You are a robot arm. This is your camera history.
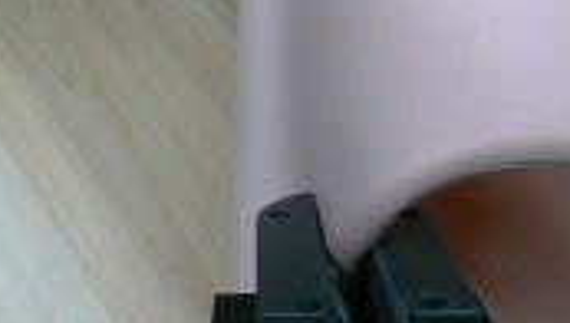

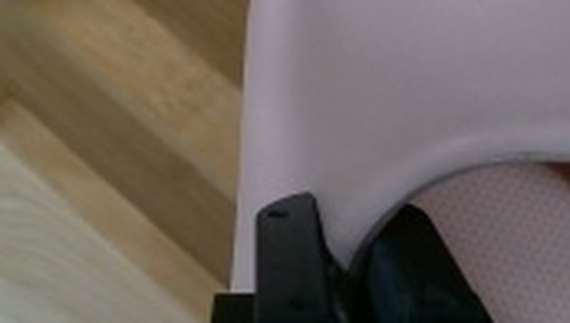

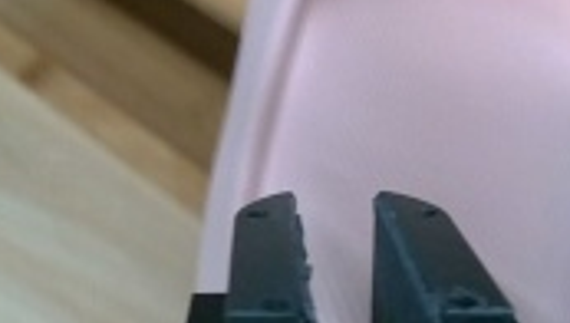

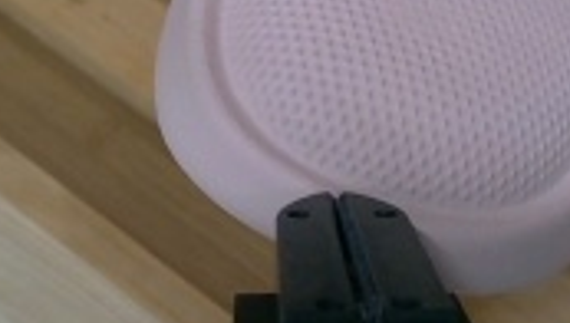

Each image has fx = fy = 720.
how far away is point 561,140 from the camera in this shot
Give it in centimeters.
13.0 centimeters.
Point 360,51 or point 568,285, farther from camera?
Point 568,285.
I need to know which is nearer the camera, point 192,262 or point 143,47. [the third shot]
Point 192,262.
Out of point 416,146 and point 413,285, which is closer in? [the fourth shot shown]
Point 413,285.
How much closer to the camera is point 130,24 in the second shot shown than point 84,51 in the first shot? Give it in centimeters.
18.7 centimeters.
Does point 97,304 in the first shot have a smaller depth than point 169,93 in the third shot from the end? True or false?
False.
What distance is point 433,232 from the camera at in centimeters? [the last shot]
10.1 centimeters.
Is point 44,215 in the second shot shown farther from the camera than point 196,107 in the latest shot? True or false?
True.
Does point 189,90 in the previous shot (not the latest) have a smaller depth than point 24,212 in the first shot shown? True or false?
False.
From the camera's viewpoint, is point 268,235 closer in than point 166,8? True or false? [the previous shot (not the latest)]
True.
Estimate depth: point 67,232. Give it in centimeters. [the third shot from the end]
34.9 centimeters.
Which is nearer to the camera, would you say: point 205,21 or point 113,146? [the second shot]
Point 205,21.
